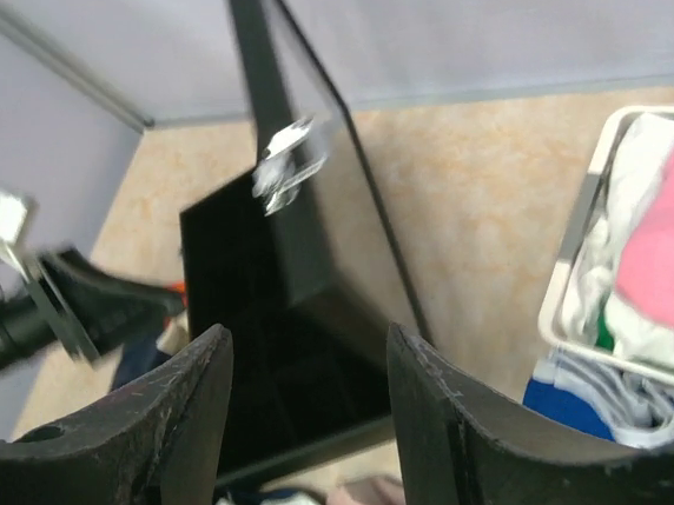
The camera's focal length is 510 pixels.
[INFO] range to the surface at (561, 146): 531 millimetres.
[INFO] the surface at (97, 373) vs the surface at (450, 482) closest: The surface at (450, 482).
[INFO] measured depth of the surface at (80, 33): 767 millimetres.
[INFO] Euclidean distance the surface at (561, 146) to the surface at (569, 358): 241 millimetres.
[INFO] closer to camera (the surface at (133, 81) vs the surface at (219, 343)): The surface at (219, 343).
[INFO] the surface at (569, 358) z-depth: 392 millimetres.
